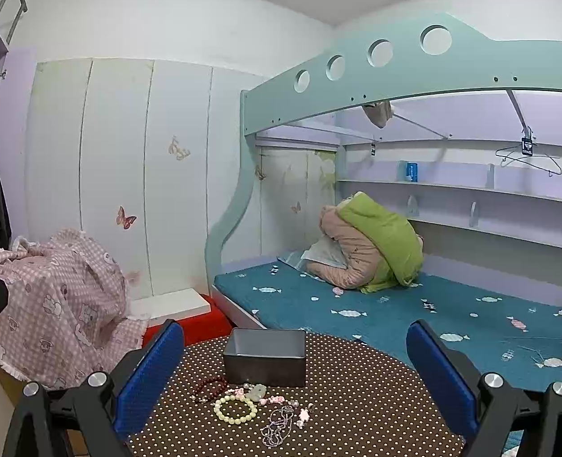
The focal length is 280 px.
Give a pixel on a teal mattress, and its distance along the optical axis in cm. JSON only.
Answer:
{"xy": [429, 311], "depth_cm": 120.1}

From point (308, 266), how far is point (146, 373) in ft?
5.704

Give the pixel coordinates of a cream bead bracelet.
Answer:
(235, 408)

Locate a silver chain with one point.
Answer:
(279, 428)

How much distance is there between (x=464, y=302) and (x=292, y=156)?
1.521m

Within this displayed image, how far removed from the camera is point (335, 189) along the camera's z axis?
2310 mm

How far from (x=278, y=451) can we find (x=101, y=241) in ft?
4.862

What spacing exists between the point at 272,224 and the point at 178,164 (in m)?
0.788

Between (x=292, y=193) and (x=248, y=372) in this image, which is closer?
(x=248, y=372)

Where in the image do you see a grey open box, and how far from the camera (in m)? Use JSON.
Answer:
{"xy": [266, 363], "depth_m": 0.421}

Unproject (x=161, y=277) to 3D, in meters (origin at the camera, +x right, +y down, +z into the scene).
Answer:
(-0.738, 0.291, 1.574)

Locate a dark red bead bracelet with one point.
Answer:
(211,388)

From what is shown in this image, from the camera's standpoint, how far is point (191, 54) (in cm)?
147.1

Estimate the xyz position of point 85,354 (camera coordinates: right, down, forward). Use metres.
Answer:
(-0.664, 0.404, 0.683)

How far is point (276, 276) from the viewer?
1.765 meters

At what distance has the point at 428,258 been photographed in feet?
5.581

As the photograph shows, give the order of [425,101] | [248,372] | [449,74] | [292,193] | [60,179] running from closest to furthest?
1. [248,372]
2. [449,74]
3. [60,179]
4. [425,101]
5. [292,193]

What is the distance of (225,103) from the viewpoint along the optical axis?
5.429ft

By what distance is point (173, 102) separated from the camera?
4.811 ft

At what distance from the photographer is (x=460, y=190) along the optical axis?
4.739ft

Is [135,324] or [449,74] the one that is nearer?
[449,74]

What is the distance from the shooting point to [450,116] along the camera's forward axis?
1.437 meters
